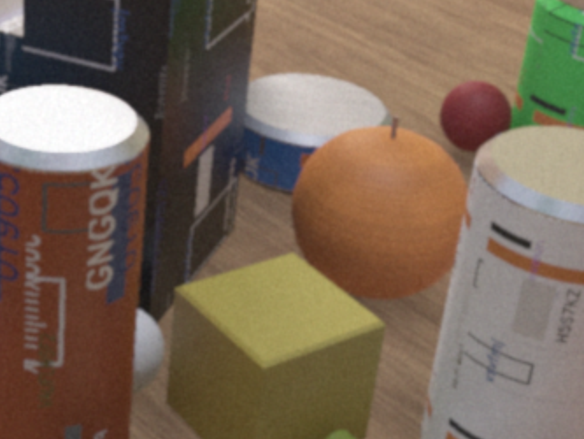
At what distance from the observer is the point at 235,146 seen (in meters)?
0.55

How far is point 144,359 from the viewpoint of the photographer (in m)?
0.45

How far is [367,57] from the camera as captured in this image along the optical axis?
802 millimetres

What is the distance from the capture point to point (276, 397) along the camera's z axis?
16.40 inches

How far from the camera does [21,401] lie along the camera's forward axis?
38.4cm

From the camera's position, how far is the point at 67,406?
0.39 meters

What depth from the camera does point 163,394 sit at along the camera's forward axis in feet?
1.55

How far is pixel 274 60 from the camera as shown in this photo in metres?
0.78

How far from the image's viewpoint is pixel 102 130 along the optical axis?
0.36 metres
